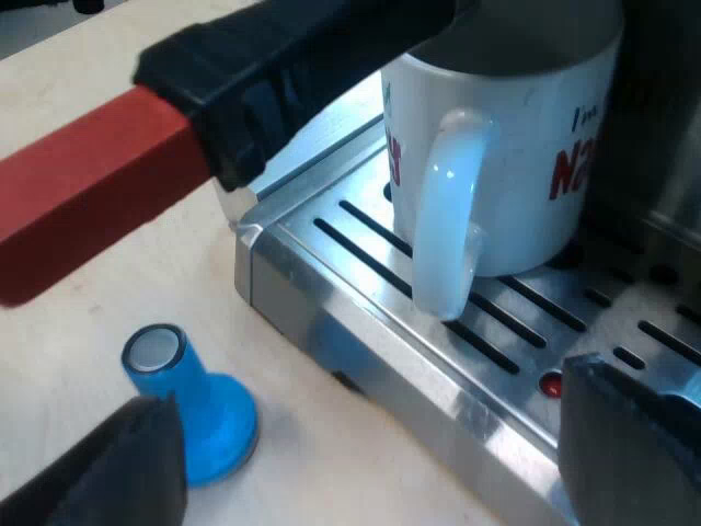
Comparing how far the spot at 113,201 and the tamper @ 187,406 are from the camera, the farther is the tamper @ 187,406.
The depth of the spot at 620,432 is 9 cm.
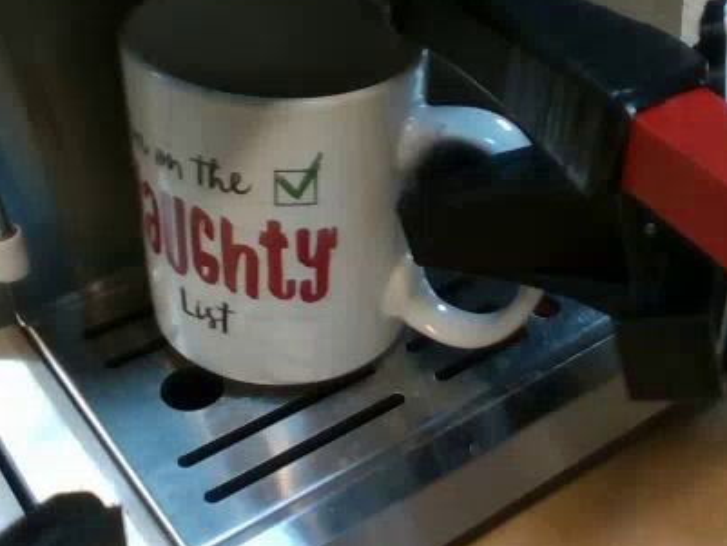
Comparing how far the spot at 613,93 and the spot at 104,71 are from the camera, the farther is the spot at 104,71.
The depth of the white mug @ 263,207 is 28 cm.
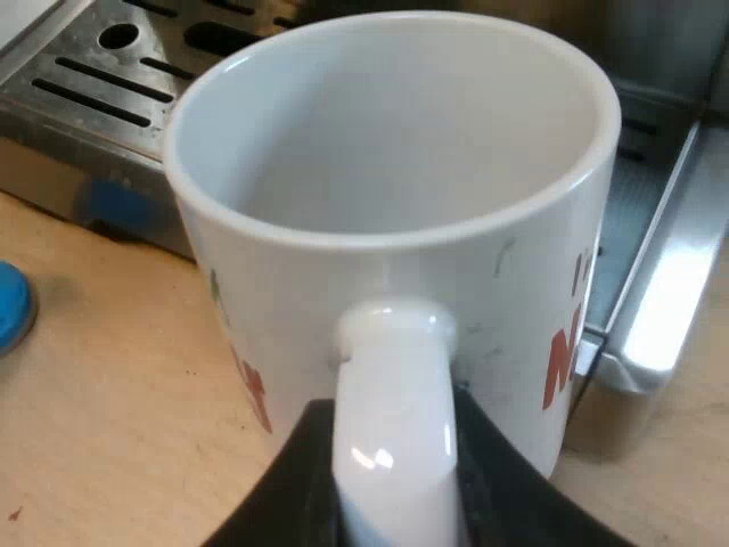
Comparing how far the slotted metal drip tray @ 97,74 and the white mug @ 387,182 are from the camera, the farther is the slotted metal drip tray.
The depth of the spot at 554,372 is 14 cm.
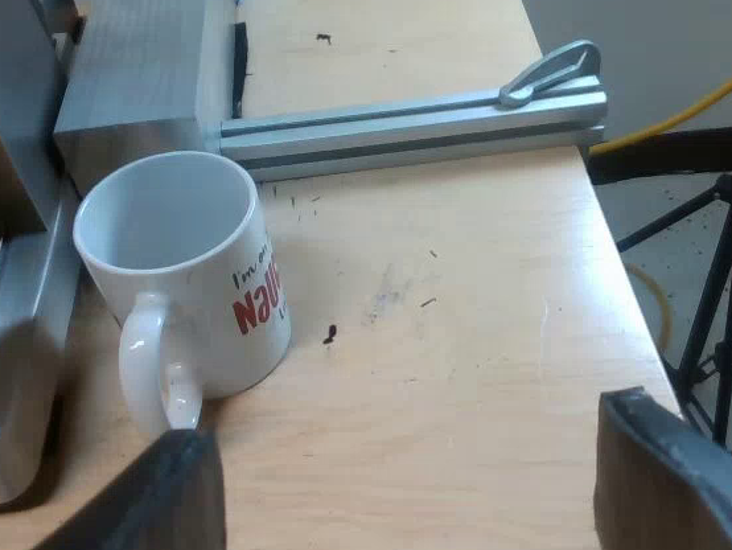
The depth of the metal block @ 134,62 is 48 cm.
